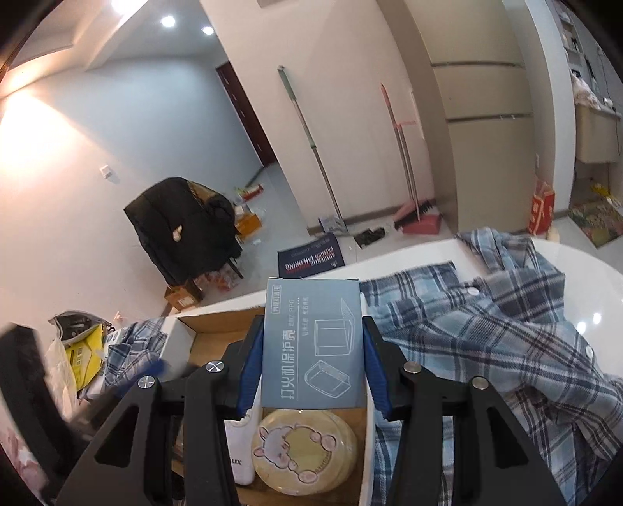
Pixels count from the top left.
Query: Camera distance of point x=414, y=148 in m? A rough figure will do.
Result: 1.2m
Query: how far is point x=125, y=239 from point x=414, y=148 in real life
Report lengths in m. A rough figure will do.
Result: 2.2m
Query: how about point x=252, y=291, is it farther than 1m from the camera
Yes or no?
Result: yes
